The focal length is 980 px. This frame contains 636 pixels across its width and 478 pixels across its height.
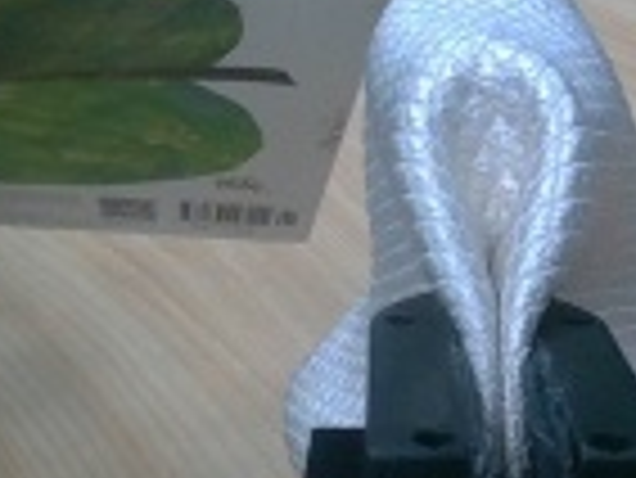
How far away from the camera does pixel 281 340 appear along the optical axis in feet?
1.139

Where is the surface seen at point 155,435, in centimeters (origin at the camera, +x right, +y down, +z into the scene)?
(-5.3, 6.5, 32.2)

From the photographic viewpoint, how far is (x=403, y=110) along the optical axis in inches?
4.97

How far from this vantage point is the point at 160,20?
0.189m

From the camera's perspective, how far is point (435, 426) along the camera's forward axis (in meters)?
0.080

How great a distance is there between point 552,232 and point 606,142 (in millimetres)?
19

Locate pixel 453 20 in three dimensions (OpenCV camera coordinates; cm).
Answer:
(1.9, -3.0, 14.0)

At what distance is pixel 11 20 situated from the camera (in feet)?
0.619

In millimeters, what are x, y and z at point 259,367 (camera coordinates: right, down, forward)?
(-20, 45, 339)

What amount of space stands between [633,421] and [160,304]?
11.86 inches

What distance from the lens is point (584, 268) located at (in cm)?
12.4

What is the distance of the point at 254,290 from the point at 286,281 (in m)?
0.012

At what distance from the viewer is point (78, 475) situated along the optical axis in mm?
313

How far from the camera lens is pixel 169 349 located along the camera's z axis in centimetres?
35.0

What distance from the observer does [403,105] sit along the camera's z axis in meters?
0.127
